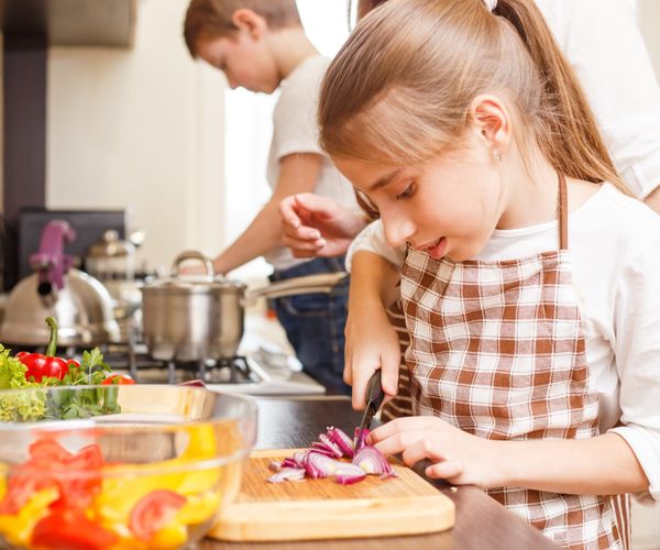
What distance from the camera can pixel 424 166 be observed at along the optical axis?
875mm

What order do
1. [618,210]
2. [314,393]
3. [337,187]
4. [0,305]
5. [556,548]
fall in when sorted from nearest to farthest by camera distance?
[556,548] → [618,210] → [314,393] → [337,187] → [0,305]

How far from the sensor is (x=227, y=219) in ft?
13.1

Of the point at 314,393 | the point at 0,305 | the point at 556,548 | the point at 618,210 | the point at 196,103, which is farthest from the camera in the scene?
the point at 196,103

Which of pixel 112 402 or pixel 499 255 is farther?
pixel 499 255

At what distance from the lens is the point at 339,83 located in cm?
90

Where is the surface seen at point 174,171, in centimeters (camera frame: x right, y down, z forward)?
(-60, -40, 369)

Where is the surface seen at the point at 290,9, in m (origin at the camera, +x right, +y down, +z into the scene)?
(-0.08, -0.53, 1.93)

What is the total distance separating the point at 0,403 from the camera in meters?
0.72

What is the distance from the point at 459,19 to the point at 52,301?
3.95 feet

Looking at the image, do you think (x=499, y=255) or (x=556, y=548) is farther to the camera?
(x=499, y=255)

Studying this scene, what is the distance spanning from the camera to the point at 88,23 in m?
3.24

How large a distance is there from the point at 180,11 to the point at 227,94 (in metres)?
0.38

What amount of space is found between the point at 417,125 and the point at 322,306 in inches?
42.2

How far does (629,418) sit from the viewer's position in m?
0.92

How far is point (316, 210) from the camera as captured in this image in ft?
4.41

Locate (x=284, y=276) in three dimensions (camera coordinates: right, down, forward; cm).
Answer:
(-10, 0, 204)

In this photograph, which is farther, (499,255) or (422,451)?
(499,255)

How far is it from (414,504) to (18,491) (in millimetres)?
286

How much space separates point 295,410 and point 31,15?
239cm

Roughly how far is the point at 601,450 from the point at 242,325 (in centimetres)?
87

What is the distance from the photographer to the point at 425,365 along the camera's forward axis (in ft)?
3.39

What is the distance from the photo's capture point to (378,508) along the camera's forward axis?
27.0 inches
